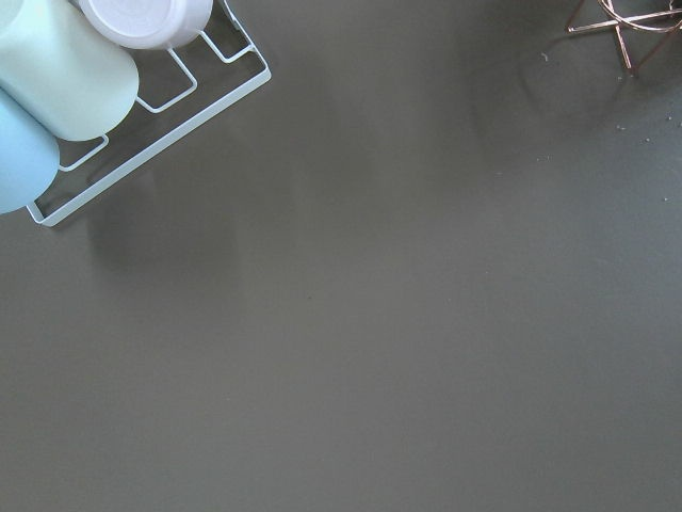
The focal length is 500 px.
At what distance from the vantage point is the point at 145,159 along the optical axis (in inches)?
16.14

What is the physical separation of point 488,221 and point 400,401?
15.4 centimetres

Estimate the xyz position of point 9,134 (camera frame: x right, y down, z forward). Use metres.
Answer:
(-0.195, -0.073, 0.289)

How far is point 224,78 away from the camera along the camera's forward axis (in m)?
0.417

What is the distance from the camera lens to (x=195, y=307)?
0.394 metres

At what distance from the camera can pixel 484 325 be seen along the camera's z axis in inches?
14.82

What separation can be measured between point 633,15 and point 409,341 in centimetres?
32.3

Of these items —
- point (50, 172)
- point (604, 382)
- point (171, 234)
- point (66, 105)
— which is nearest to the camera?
point (66, 105)

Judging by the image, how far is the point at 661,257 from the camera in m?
0.375

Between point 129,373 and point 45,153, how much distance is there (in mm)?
175

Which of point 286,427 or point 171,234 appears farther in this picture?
point 171,234

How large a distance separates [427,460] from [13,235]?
38.0cm

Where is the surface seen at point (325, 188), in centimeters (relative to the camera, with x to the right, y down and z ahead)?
(-1.3, -5.7, 40.0)

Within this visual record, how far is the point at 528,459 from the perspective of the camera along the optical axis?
0.361m

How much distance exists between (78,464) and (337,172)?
1.000ft

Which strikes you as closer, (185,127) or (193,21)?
(193,21)

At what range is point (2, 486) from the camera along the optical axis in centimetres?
38.4

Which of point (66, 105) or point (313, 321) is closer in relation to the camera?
point (66, 105)

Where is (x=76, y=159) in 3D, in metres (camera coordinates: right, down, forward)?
(-0.221, -0.083, 0.413)

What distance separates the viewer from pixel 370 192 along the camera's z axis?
397 mm

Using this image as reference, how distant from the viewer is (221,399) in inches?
15.04

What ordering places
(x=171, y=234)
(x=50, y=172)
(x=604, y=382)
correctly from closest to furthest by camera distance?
1. (x=50, y=172)
2. (x=604, y=382)
3. (x=171, y=234)

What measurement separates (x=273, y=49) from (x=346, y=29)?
6.4cm
